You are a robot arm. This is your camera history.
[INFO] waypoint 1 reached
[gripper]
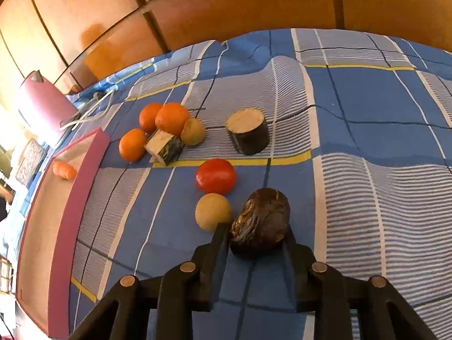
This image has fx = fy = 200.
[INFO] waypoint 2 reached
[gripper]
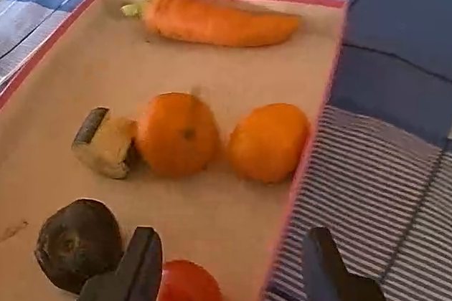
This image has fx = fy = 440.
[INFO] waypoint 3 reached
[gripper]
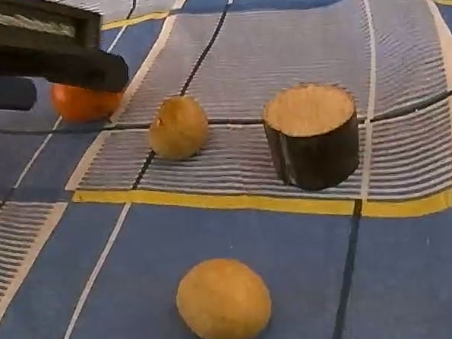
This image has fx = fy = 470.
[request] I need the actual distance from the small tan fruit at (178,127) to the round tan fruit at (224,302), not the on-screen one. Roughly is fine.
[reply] 4 inches
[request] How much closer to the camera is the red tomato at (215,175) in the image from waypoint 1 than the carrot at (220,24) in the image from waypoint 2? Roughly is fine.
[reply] 5 inches
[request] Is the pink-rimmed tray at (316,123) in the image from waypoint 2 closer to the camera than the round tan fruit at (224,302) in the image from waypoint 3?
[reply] Nope
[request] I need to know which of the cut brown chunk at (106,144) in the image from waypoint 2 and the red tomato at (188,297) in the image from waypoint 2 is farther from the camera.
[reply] The cut brown chunk
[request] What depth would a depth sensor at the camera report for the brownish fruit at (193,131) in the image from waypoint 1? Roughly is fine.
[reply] 7 inches
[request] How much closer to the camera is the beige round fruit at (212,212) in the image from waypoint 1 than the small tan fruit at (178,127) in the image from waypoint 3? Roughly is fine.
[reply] 2 inches
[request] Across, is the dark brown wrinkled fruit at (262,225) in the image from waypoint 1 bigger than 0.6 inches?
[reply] Yep
